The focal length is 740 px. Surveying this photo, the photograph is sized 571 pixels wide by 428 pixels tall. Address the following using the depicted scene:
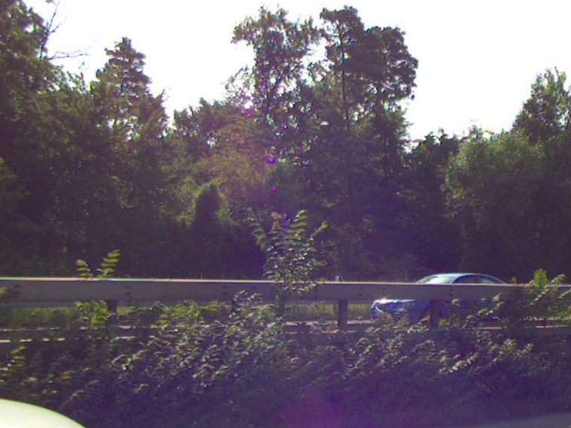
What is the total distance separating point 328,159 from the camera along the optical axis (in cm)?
4471

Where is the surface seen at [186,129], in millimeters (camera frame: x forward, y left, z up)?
(56398, 7351, 5962)

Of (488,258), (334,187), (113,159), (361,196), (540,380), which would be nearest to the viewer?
(540,380)

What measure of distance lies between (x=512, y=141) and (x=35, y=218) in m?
25.6

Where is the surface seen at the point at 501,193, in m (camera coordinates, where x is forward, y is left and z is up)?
(40.57, -11.76, 1.05)

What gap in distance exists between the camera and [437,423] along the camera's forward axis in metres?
7.27

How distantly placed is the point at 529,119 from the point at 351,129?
1374 cm

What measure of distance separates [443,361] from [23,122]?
109 feet

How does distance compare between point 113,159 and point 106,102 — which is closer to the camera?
point 113,159

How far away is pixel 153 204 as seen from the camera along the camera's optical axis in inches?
1532

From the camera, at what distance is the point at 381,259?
41.8 m

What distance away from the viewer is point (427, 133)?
55.5 metres

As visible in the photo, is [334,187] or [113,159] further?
[334,187]

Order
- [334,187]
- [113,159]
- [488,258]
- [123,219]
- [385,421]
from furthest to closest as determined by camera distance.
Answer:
[334,187]
[488,258]
[123,219]
[113,159]
[385,421]

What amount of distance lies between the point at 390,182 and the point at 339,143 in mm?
4099

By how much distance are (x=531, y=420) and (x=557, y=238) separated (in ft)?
150

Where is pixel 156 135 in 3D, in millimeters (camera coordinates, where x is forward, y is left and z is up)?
(41059, 7001, 4027)

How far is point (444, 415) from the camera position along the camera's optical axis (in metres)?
7.32

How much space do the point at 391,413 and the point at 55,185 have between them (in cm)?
2910

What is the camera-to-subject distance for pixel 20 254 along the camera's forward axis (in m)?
31.5

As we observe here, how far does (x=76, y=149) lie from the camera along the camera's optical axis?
33583 mm

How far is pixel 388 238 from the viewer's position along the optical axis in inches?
1831

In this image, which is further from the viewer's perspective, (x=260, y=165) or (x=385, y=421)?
(x=260, y=165)
